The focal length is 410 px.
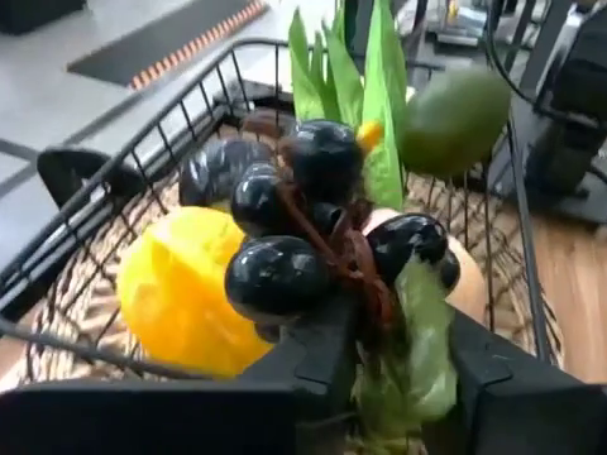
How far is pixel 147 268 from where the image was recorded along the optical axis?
0.602ft

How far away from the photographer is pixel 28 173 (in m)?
1.738

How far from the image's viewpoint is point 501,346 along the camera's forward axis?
66mm

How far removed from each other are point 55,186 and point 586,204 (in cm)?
49.2

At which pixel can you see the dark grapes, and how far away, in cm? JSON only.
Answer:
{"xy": [304, 219], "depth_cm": 11.4}

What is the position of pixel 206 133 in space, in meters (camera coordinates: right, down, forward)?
(-0.103, -0.102, 0.456)

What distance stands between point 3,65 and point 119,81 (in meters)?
0.665

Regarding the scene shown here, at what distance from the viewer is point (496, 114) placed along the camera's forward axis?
24.6 cm

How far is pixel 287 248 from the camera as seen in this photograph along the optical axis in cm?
10.1

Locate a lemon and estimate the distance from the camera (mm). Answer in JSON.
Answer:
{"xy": [181, 293], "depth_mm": 175}

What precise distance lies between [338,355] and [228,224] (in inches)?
5.30

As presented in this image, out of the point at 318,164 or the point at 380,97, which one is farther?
the point at 380,97

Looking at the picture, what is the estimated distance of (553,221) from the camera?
1.205ft

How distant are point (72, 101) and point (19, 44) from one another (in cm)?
79.7

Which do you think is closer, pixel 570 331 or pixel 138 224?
pixel 570 331

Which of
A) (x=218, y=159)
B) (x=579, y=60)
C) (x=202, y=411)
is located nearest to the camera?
(x=202, y=411)

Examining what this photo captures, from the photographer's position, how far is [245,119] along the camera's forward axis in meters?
0.463

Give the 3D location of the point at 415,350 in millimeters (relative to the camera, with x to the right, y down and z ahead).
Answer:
(23, 25, 81)

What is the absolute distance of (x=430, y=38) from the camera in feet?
7.115

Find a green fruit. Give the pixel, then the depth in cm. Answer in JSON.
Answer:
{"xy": [452, 120], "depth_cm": 24.7}
